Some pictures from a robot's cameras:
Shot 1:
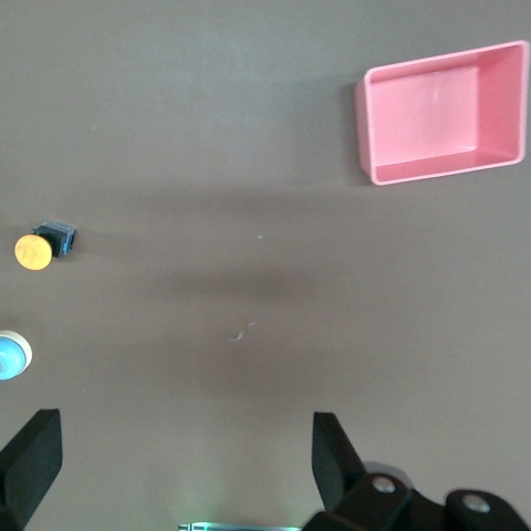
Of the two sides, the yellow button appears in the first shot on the left.
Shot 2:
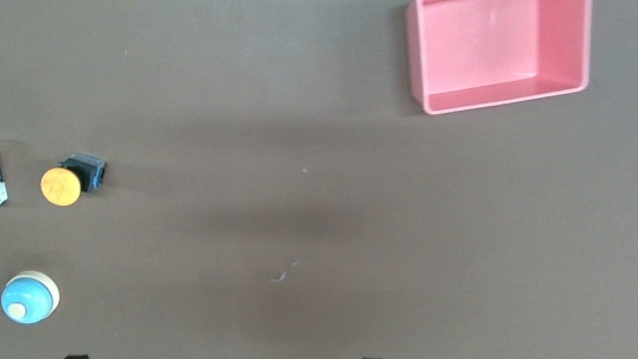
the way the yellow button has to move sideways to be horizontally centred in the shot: right.
